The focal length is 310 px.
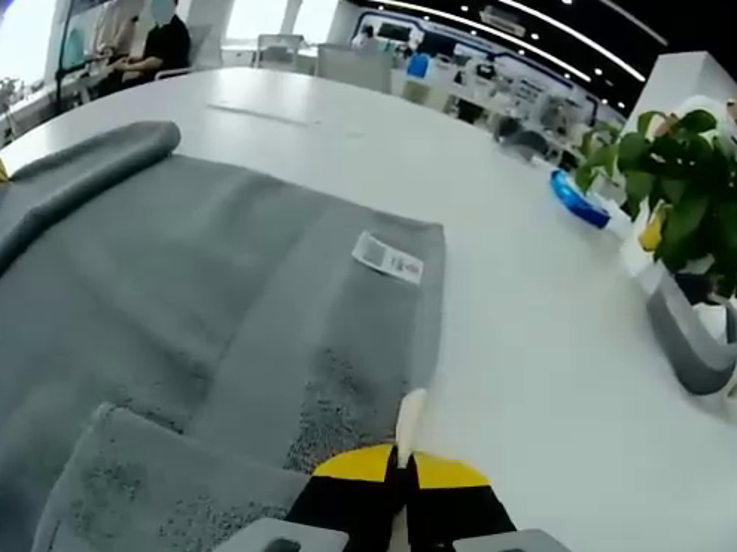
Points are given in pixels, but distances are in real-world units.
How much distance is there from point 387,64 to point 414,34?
3868 millimetres

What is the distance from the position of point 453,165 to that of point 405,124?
0.706ft

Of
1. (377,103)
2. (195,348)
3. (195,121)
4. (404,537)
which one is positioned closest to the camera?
(404,537)

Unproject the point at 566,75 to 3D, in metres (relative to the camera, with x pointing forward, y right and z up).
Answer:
(4.214, 3.613, 3.971)

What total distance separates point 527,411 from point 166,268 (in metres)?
0.220

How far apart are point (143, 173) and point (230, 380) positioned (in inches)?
9.11

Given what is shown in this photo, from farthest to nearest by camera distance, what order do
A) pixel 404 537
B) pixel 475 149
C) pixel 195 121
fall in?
pixel 475 149 → pixel 195 121 → pixel 404 537

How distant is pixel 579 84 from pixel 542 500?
6840 millimetres

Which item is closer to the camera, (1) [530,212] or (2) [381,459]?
(2) [381,459]

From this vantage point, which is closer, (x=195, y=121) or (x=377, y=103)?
(x=195, y=121)

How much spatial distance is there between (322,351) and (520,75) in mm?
6351

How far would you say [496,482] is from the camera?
10.9 centimetres

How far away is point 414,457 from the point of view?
0.094m

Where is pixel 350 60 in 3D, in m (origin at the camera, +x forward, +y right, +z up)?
(1.343, -0.116, 1.113)

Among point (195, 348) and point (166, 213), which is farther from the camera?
point (166, 213)

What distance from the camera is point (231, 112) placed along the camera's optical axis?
0.421 metres

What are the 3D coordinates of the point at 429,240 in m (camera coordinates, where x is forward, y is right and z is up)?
(0.231, 0.045, 0.027)

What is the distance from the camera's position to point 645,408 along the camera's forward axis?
0.523 ft

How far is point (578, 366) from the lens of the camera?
0.178 meters

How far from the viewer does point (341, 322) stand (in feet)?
0.511

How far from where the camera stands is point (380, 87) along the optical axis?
146.4 centimetres

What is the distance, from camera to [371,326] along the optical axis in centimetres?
15.8

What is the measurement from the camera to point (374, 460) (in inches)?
3.52
